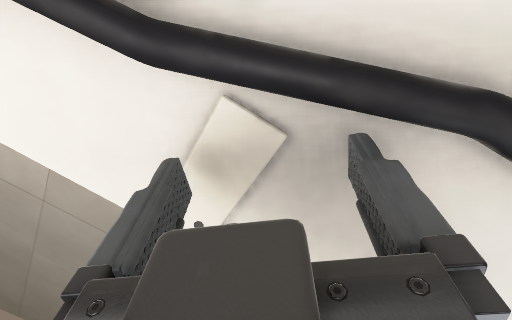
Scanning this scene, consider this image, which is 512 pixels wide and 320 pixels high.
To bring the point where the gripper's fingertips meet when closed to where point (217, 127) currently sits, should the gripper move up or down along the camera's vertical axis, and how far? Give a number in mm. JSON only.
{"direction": "up", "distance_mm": 24}

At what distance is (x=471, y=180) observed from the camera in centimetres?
16.9

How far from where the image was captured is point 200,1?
14.2 cm

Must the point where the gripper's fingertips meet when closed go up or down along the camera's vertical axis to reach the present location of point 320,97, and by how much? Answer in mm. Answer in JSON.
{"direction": "up", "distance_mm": 32}

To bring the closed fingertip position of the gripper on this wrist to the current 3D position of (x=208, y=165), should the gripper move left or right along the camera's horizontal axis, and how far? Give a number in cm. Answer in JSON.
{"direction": "left", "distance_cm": 3.8}

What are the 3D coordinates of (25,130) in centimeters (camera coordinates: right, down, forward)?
(-17.2, -2.2, 20.2)

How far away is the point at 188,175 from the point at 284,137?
75mm

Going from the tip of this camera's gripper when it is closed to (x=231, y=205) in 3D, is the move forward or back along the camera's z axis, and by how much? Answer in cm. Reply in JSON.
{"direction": "forward", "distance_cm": 4.4}

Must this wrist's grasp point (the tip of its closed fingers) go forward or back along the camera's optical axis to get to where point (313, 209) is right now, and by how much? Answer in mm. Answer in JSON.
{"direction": "forward", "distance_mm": 41}

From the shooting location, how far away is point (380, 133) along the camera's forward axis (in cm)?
16.3

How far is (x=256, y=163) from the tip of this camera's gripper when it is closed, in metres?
0.023

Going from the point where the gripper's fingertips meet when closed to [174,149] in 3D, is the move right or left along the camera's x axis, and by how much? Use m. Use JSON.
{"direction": "left", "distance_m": 0.062}

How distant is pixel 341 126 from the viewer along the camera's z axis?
16.4cm

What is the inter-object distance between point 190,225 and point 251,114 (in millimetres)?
110

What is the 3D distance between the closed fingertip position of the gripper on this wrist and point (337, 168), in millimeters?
53

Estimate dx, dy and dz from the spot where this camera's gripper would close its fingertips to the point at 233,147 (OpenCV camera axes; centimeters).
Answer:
(-1.9, -1.2, 1.9)

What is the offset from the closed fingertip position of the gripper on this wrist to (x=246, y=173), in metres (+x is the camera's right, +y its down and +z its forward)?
(-0.011, 0.005, 0.028)

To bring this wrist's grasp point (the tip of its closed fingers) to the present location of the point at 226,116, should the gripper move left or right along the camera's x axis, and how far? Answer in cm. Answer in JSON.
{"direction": "left", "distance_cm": 2.3}

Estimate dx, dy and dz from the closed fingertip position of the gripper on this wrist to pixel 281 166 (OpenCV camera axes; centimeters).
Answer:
(1.3, 0.1, 2.6)

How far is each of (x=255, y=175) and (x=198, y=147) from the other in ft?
0.140
